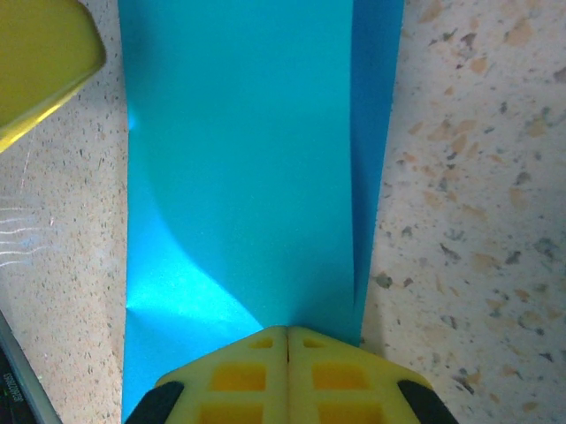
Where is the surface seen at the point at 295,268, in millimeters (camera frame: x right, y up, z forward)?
(3, -13, 86)

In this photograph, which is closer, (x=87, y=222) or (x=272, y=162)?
(x=272, y=162)

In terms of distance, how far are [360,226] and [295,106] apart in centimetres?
3.1

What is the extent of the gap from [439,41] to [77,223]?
19.9 cm

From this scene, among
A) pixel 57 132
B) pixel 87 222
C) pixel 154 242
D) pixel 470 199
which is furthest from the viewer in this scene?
pixel 57 132

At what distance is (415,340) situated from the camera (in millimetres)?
72

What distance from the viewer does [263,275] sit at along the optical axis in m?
0.093

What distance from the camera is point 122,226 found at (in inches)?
6.20

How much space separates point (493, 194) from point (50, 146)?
245 millimetres

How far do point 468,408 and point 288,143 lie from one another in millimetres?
67

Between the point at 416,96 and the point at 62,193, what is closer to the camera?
the point at 416,96

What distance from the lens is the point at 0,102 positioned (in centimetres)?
6.9

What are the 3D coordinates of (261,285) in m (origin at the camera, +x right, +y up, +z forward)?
(-0.006, -0.019, 0.094)

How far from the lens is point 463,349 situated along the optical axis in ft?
0.217

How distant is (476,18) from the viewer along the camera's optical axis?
6.1 cm

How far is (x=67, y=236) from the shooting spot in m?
0.207

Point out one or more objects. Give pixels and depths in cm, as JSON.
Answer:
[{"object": "paper", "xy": [239, 168], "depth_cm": 9.5}]

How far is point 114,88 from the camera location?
0.506ft
